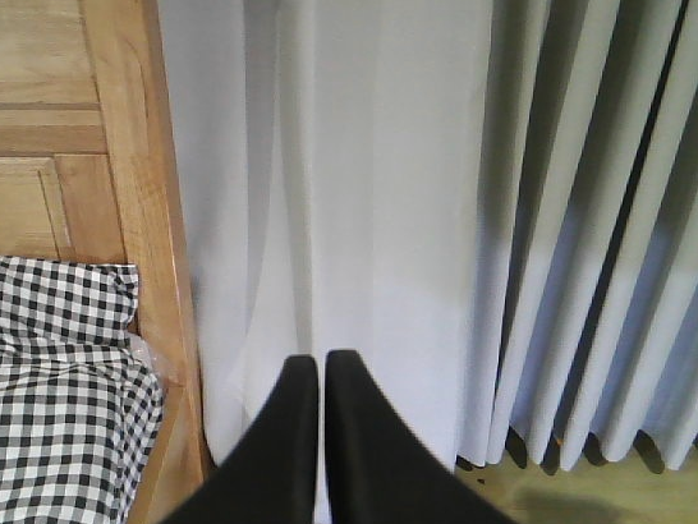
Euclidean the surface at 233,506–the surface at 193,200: 33 in.
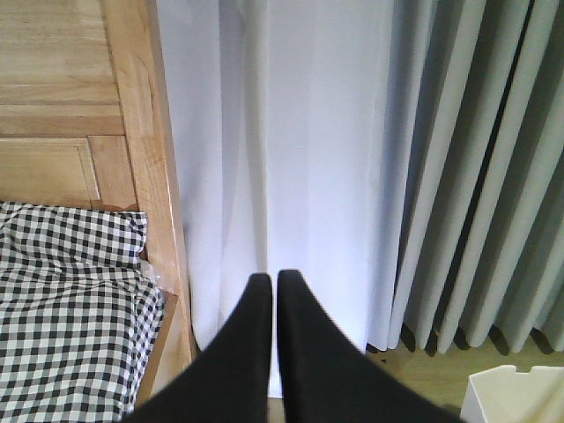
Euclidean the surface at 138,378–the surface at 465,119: 32 in.
